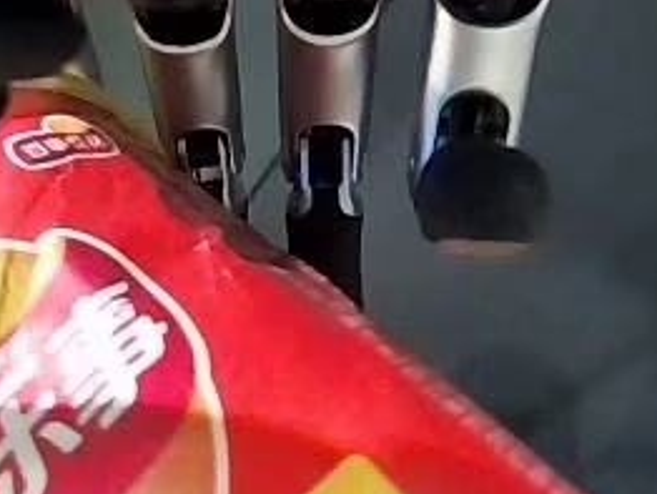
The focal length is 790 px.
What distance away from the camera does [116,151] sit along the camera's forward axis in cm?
11.3

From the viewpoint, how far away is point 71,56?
0.219ft

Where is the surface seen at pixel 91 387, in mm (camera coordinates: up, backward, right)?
(-16, -85, -26)

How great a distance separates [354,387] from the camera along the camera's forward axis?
0.275 ft

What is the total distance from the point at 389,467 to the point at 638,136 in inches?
13.89

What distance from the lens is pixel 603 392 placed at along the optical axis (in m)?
0.454

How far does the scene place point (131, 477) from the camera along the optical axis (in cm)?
8.0

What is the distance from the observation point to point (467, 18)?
11.6cm

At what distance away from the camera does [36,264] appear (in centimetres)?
9.7

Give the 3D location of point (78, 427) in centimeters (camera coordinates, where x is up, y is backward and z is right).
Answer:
(-2.0, -8.4, -2.7)

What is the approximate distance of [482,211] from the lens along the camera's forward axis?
4.70 inches

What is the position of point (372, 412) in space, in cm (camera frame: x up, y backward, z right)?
(-1.7, -8.2, 0.4)

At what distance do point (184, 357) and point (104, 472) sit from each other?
1.5cm

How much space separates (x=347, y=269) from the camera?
0.156 m

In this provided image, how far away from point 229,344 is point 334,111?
6.7cm

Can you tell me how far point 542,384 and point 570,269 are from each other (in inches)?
3.51

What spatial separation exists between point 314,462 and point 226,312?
0.81 inches

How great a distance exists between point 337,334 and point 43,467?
35 mm
